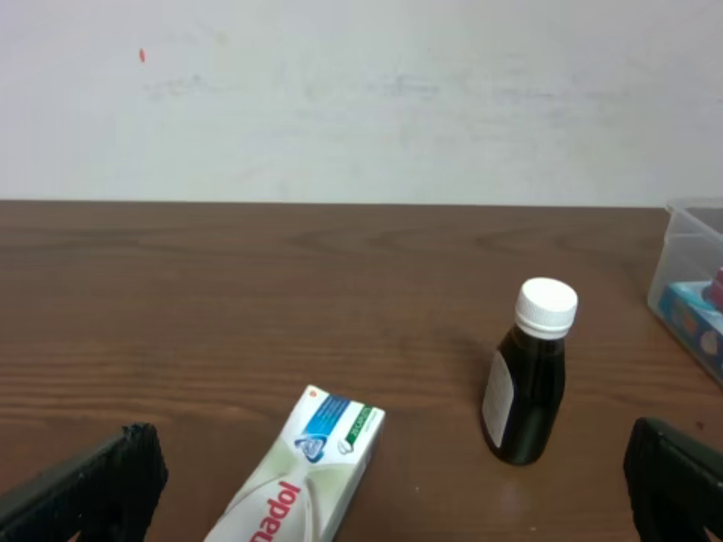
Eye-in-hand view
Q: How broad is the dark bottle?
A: 3.9 cm
